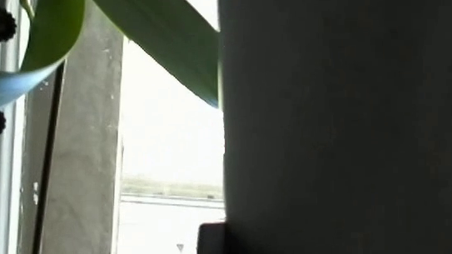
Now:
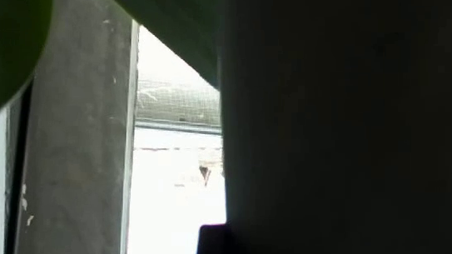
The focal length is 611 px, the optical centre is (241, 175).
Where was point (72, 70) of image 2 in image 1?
[79, 89]
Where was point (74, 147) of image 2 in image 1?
[79, 151]
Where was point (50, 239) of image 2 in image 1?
[56, 228]
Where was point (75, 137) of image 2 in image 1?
[80, 143]
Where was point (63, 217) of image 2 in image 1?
[68, 210]
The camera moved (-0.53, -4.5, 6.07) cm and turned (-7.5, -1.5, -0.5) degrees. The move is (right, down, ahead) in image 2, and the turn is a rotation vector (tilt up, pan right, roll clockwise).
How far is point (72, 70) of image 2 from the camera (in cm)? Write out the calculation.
Match in image 1: (79, 89)
Lens distortion: small
With the camera's turn undone = (79, 89) rotated by (7.5, 1.5, 0.5) degrees = (93, 5)
Shift in y = 5 - 70 = -65 px
Pixels from centre = 5 - 175 = -170 px
Depth = (focal length × move down - pixels from centre × move ahead) / shift = (611 × (-4.5) - (-170) × 6.07) / (-65) = (-2749.5 - (-1031.9)) / (-65) = -1717.6 / (-65) = 26.4 cm
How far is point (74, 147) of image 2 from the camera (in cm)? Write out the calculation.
Match in image 1: (79, 151)
Lens distortion: small
With the camera's turn undone = (79, 151) rotated by (7.5, 1.5, 0.5) degrees = (94, 69)
Shift in y = 69 - 147 = -78 px
Pixels from centre = 69 - 175 = -106 px
Depth = (focal length × move down - pixels from centre × move ahead) / shift = (611 × (-4.5) - (-106) × 6.07) / (-78) = (-2749.5 - (-643.42)) / (-78) = -2106.08 / (-78) = 27.0 cm
